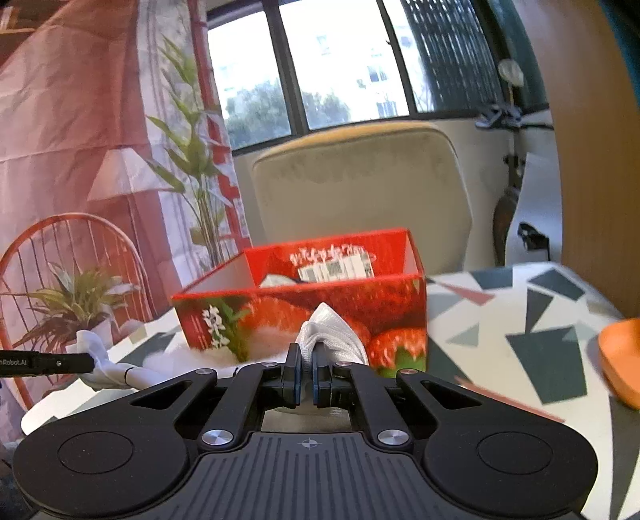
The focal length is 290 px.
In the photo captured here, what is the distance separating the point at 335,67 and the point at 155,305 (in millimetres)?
1818

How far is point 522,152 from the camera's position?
1.094m

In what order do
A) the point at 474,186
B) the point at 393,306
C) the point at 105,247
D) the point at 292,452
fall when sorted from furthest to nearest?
1. the point at 474,186
2. the point at 105,247
3. the point at 393,306
4. the point at 292,452

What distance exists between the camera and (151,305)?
706mm

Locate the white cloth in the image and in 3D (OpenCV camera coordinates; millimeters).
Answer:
[332, 328], at (12, 22, 133)

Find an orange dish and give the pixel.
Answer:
[622,356]

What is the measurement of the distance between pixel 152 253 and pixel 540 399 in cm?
83.6

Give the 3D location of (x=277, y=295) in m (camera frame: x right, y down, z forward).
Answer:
(-0.030, 0.017, 0.321)

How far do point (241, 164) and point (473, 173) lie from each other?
1483mm

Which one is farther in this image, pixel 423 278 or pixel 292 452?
pixel 423 278

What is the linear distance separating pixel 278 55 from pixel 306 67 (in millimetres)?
230

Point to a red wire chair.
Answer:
[68,256]

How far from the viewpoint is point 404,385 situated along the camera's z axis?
0.081m

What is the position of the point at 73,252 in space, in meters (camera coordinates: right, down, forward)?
(-0.493, -0.059, 0.495)

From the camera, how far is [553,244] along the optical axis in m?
0.862

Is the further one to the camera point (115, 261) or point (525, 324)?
point (115, 261)

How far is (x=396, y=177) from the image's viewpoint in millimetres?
514

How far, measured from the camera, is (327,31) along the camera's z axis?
1520 millimetres

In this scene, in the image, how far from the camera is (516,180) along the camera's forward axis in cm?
115.9

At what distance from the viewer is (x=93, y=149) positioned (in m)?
0.523
